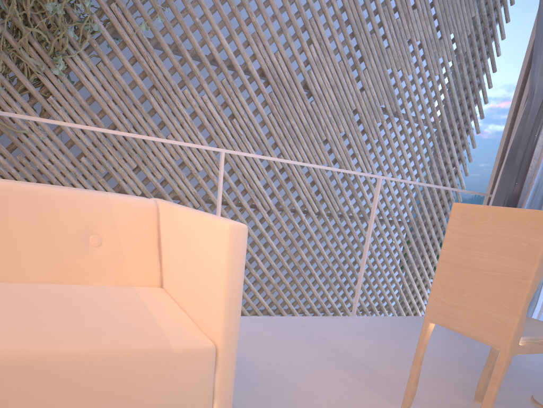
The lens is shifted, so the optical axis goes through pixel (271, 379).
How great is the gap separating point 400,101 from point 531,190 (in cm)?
355

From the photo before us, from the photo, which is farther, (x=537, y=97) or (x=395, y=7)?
(x=395, y=7)

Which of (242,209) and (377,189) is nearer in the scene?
(377,189)

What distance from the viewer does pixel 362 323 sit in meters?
1.56

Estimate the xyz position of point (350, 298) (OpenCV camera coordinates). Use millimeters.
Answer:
(686, -699, 3777)

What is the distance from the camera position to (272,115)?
2.83 metres

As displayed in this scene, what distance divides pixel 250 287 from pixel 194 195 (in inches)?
29.6

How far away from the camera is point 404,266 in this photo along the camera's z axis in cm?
397

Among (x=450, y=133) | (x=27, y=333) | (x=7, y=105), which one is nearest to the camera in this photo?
(x=27, y=333)

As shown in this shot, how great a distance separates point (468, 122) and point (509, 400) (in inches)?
143

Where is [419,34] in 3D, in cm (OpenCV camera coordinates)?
(107, -248, 314)

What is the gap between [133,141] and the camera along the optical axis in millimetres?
2476

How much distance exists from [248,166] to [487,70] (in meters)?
2.33

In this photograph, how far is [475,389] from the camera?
3.57ft

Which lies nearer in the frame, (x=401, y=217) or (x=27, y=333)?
(x=27, y=333)

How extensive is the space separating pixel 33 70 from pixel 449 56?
2.96 m

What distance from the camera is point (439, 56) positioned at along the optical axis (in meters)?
3.29

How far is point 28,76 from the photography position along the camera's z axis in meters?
2.17

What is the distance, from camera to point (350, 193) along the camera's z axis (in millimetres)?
4622

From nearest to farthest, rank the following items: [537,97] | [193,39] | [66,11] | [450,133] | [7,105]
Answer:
[537,97] < [7,105] < [66,11] < [193,39] < [450,133]

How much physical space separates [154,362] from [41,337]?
0.41 feet

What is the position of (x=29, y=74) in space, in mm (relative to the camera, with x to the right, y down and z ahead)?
(-1199, -1509, 2162)

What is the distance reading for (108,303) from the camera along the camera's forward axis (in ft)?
2.06
